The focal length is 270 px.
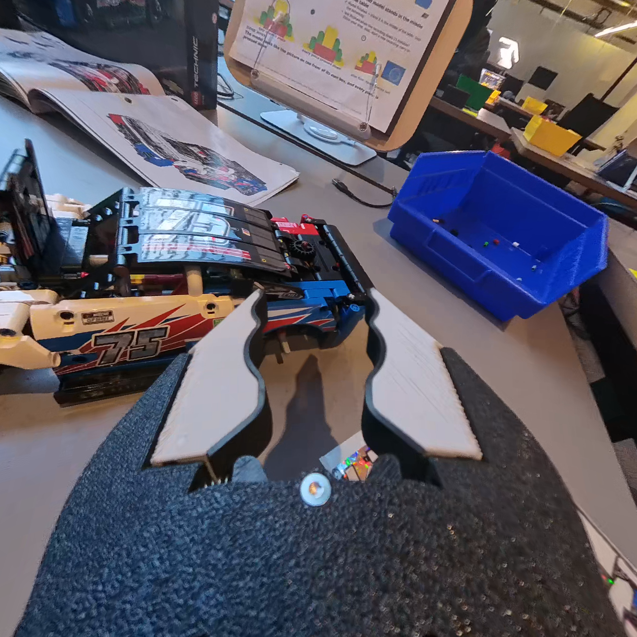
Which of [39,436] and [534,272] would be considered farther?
[534,272]

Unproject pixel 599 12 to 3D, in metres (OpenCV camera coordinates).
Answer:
(4.010, -4.369, 3.811)

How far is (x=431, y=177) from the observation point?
1.186 feet

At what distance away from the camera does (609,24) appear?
3821mm

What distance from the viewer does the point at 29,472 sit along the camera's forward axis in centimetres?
12.4

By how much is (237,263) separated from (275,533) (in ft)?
0.43

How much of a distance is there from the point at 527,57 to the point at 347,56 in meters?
5.78

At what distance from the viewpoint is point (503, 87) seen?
3706 mm

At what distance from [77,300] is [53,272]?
0.069 feet

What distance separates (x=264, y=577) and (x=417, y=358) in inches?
2.73

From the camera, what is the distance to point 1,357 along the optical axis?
4.58 inches

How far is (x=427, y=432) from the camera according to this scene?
6.7 cm

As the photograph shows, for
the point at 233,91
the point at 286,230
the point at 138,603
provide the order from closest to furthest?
the point at 138,603 < the point at 286,230 < the point at 233,91

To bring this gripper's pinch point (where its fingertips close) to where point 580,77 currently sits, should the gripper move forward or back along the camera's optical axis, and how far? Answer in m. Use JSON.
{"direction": "forward", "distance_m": 3.748}

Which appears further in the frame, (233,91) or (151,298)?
(233,91)

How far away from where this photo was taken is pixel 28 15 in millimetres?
463

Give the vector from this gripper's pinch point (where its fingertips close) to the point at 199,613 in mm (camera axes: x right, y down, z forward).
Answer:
(-16, 56, -115)

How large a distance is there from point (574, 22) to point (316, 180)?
6440 mm

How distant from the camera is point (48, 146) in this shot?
0.28 metres

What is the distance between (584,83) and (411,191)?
6136mm

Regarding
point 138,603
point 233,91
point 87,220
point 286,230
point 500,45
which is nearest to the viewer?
point 138,603

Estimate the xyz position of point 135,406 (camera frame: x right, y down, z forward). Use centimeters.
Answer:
(-4.9, 2.4, 7.2)

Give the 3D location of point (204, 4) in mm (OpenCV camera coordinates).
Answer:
(-160, -441, 375)

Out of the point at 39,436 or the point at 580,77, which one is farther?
the point at 580,77

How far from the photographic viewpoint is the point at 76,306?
129mm

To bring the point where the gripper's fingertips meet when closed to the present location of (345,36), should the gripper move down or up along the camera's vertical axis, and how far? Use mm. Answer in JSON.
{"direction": "up", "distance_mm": 417}

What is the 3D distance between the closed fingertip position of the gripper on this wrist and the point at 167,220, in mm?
98
